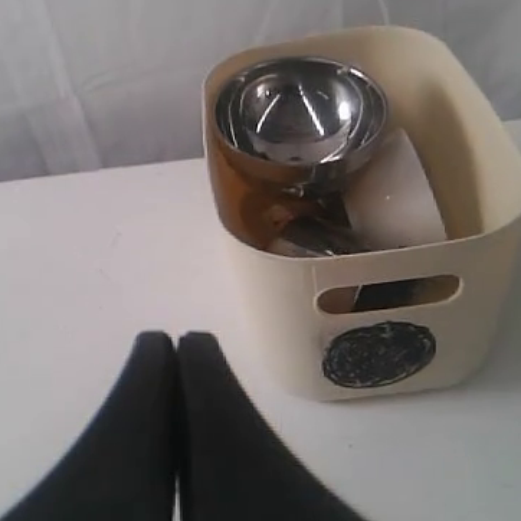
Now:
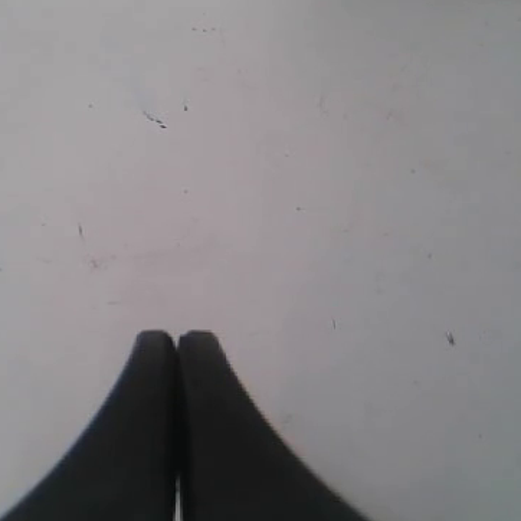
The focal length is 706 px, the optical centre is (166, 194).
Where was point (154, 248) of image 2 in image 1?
out of view
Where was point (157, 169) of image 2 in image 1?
out of view
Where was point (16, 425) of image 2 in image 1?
out of view
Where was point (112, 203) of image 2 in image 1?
out of view
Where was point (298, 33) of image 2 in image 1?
hidden
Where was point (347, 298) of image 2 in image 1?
out of view
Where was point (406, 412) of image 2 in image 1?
out of view
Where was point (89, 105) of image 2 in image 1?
out of view
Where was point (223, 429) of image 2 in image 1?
on the gripper
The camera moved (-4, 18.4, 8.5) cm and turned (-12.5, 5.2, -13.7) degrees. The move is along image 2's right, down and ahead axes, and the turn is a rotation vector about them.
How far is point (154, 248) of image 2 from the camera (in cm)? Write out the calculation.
In image 1: out of view, so can't triangulate
Depth by eye ≈ 26.6 cm
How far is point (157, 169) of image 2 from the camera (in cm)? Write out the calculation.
In image 1: out of view, so can't triangulate
Depth by eye ≈ 29.3 cm
